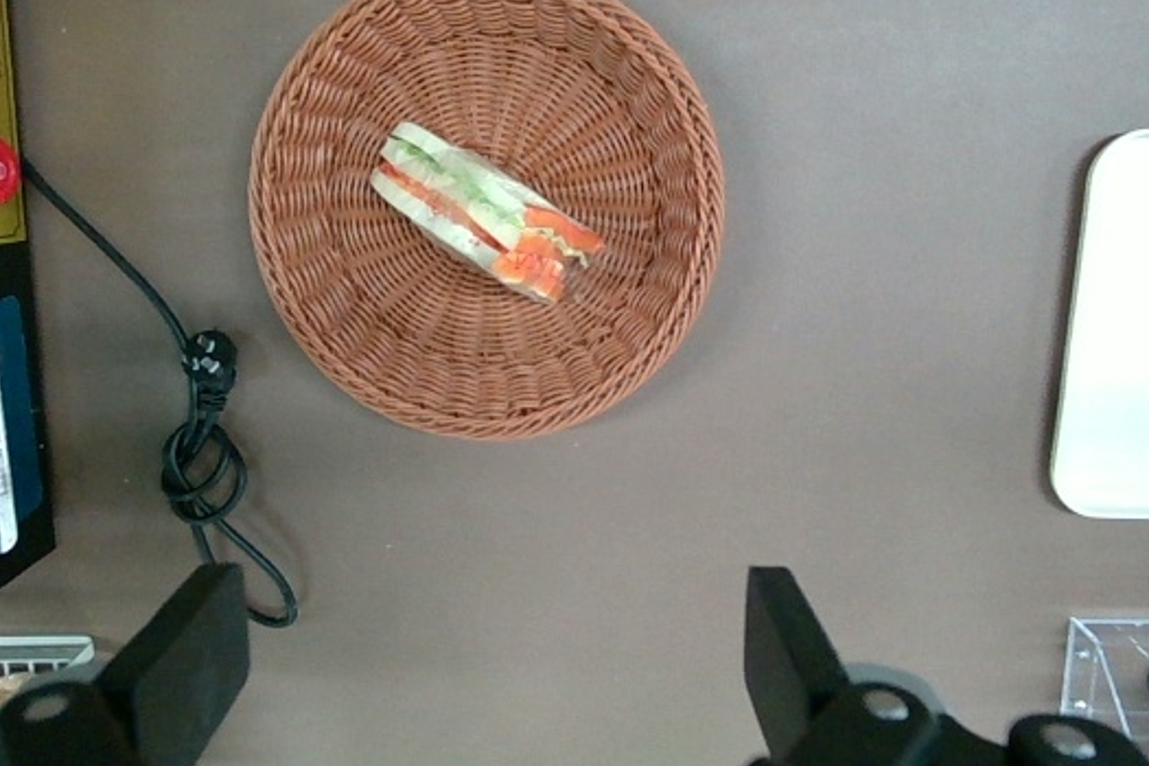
The real width of the sandwich is roughly 5.0 cm.
The range from the camera to the sandwich is 45.8 cm.
